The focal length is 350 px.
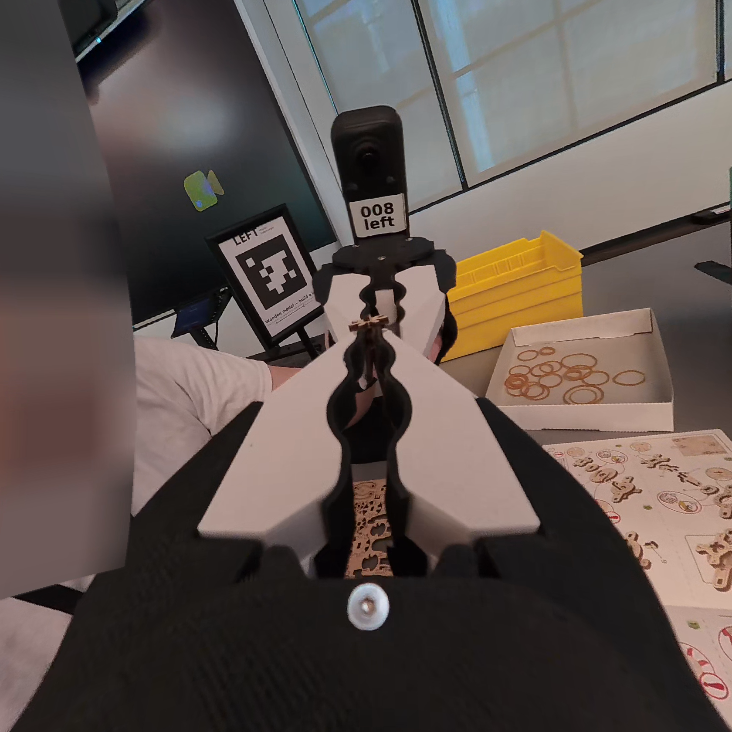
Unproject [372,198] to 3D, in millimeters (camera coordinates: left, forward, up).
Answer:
(-5, 246, 118)

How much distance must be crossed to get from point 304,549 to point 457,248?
9.664ft

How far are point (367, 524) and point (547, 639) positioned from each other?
1.126ft

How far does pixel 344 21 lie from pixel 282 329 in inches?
100.97

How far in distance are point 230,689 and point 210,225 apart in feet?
5.89

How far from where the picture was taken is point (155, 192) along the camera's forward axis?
1.53m

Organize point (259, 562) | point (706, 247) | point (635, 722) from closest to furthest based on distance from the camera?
point (635, 722), point (259, 562), point (706, 247)

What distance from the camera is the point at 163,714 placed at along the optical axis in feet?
0.14

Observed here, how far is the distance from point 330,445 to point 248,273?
907 mm

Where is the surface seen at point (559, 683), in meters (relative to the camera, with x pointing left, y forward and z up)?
(-0.024, 0.043, -0.039)

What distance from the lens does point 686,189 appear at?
7.519ft

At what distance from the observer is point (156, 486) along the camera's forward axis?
1.245 ft

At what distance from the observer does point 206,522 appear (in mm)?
67

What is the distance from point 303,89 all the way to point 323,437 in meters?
3.15

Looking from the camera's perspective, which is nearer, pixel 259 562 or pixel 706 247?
pixel 259 562

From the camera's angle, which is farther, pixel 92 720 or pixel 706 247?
pixel 706 247

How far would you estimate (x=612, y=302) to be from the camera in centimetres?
53.1

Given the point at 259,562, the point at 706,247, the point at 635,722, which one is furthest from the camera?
the point at 706,247

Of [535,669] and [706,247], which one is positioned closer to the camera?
[535,669]

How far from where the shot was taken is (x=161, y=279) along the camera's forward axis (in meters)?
1.75

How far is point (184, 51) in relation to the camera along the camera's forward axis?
1256 mm

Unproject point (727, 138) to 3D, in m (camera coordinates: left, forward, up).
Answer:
(-2.266, 2.128, 1.428)

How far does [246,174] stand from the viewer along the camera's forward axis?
1432 mm
